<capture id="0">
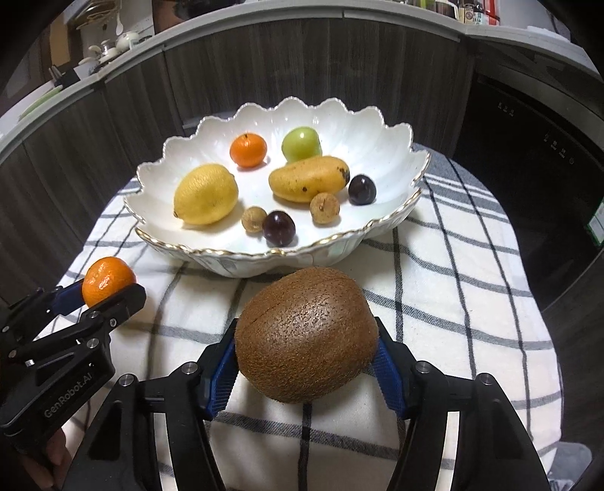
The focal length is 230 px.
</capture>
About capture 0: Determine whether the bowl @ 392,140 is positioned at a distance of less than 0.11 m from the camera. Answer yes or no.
no

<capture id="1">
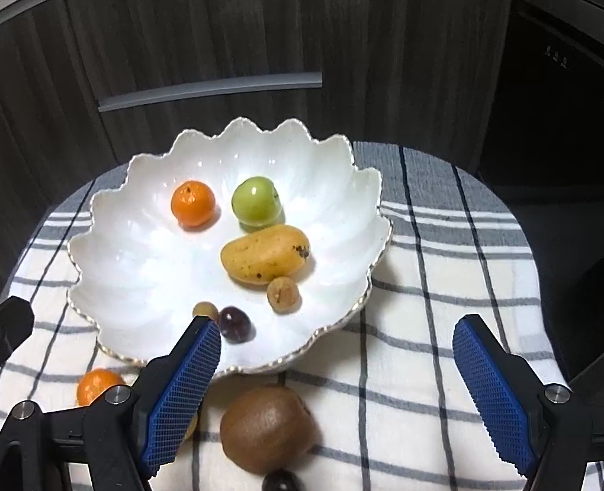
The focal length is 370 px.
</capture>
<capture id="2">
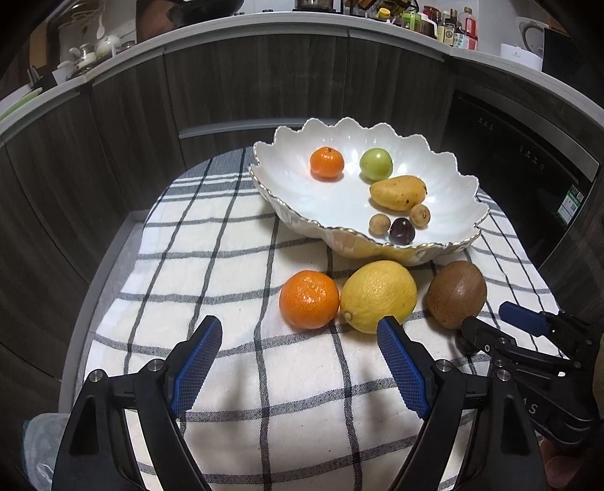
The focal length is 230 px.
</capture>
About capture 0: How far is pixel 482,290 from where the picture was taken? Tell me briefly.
Roughly 0.159 m.

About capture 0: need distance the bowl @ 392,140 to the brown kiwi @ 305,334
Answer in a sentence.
They're about 0.222 m apart.

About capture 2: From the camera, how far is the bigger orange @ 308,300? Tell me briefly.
Roughly 0.161 m from the viewpoint.

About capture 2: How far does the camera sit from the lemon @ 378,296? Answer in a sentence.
It's 0.147 m away.

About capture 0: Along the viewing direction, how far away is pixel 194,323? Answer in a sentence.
I'd say 0.157 m.

